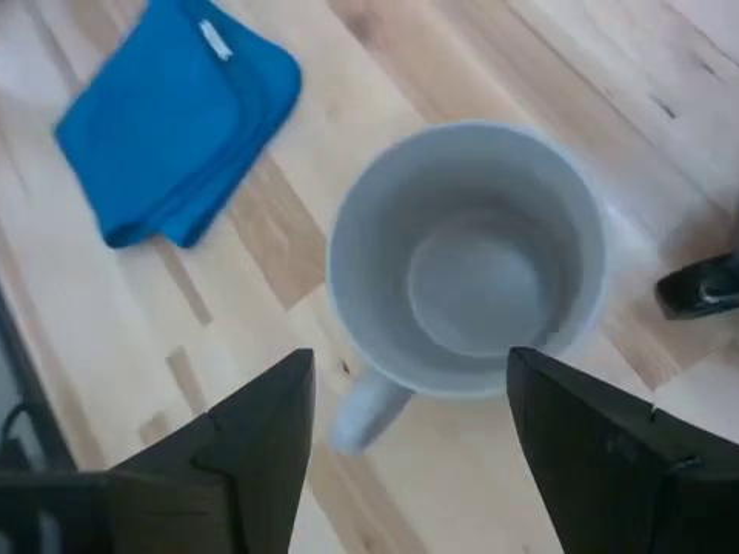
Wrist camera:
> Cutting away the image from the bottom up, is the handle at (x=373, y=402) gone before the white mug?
yes
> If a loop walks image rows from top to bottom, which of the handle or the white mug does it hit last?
the handle
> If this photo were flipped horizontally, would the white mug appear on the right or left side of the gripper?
left
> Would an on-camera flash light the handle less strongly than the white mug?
no
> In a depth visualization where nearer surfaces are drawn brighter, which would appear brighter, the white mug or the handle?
the handle
